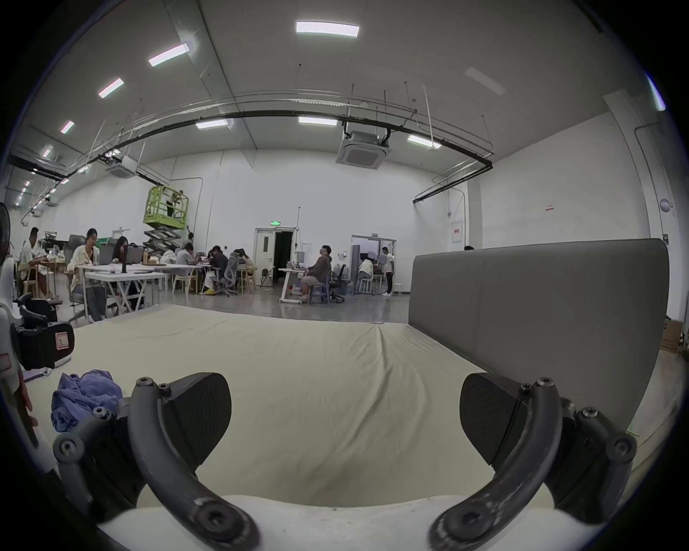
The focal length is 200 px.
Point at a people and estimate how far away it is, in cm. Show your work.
Location: (317, 274)
Endpoints: (301, 299), (329, 254)
Apparent size = √((329 − 301)² + (299 − 254)²) = 53 px
True size ≈ 119.9 cm
Depth = focal length × true size / apparent size = 200 × 119.9 / 53 = 452.5 cm
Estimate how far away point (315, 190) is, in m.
6.984
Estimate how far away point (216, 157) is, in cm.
625.4
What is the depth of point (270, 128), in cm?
536.7
